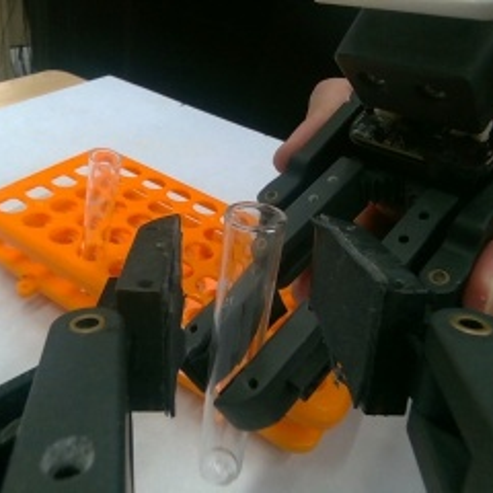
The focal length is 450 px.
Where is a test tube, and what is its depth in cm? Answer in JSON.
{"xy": [253, 237], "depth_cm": 10.2}
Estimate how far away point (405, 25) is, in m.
0.13
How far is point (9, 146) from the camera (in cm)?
43.1
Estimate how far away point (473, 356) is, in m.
0.06
